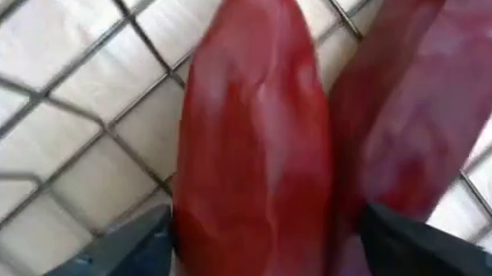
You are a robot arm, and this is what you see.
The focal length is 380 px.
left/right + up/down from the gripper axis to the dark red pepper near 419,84 0.043 meters right and 0.039 meters up
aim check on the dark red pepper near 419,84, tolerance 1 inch No
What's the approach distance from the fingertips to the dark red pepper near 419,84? 0.009 meters
